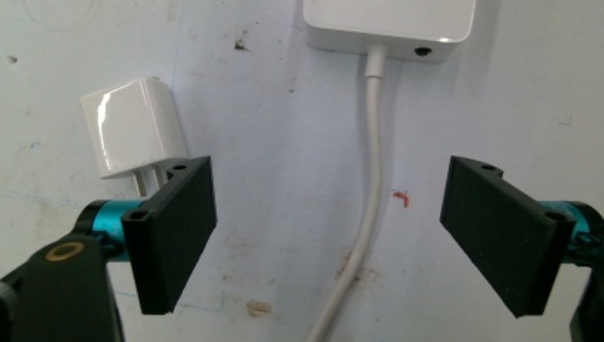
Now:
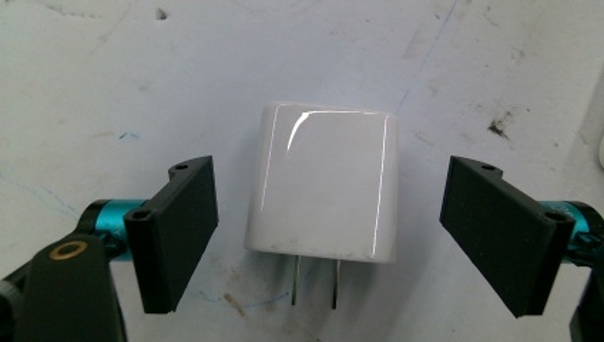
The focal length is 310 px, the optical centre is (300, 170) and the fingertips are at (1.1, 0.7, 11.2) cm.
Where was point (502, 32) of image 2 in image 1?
out of view
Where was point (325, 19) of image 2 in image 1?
[110, 16]
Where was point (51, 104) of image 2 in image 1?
out of view
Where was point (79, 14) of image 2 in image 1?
out of view
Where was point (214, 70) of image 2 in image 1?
[61, 83]
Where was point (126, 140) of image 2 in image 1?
[35, 148]
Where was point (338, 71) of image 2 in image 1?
[131, 51]
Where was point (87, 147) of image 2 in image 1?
[17, 160]
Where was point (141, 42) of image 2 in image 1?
[11, 83]
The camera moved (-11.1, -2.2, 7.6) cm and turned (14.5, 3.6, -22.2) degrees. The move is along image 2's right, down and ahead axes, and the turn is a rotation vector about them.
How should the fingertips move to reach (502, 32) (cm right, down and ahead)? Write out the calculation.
Match in image 1: out of view, so can't triangulate
Depth by eye ~ 14.2 cm
Right of the camera ~ 9.4 cm
Down from the camera ~ -6.4 cm
From the fingertips = (right, down, depth) - fingertips = (9.4, -6.4, 14.2) - (1.1, 0.7, 11.2) = (8.3, -7.1, 3.0) cm
Between the fingers? no
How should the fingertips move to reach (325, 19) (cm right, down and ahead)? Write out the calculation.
Match in image 1: (110, 16)
Lens distortion: small
Without the rotation = (110, 16) rotated by (-14.5, -3.6, 22.2) degrees = (159, 43)
Shift in x = 159 - 325 = -166 px
Pixels from centre = 159 - 300 = -141 px
Depth = (focal length * move right - pixels from centre * move ahead) / shift = (310 * (-11.1) - (-141) * 7.6) / (-166) = (-3441 - (-1071.6)) / (-166) = -2369.4 / (-166) = 14.3 cm
Right of the camera = (x - centre x) * depth / focal length = (325 - 300) * 14.3 / 310 = 1.2 cm
Down from the camera = (y - centre y) * depth / focal length = (19 - 170) * 14.3 / 310 = -7.0 cm
From the fingertips = (right, down, depth) - fingertips = (1.2, -7.0, 14.3) - (1.1, 0.7, 11.2) = (0.1, -7.7, 3.1) cm
Between the fingers? no
